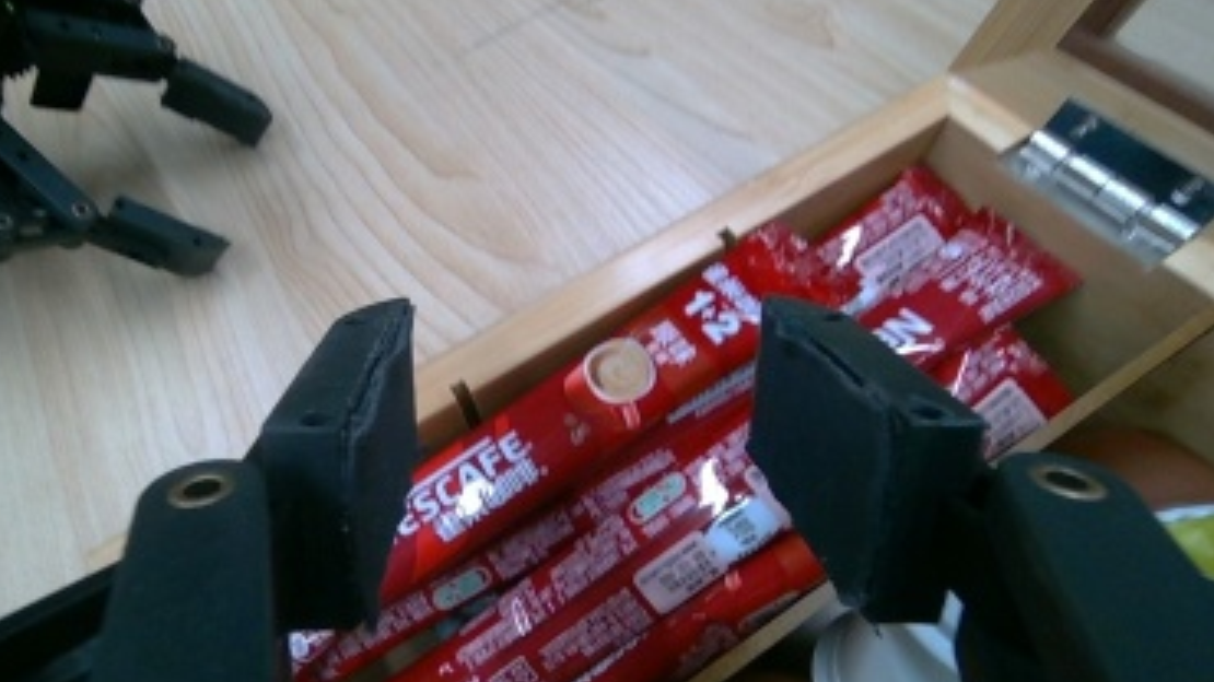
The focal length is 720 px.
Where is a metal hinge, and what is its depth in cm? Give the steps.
Pixel: (1120, 201)
Endpoints: (1088, 223), (1139, 139)
Apparent span = √((1139 - 1088)² + (223 - 139)²) = 98 px
True span ≈ 2.1 cm
Distance from the camera = focal length × true span / apparent span = 720 × 2.1 / 98 = 15.4 cm
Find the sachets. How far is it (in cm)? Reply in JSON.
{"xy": [575, 447], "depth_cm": 14.3}
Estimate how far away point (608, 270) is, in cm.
16.1
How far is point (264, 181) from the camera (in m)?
0.29
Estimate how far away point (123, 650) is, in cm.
4.8
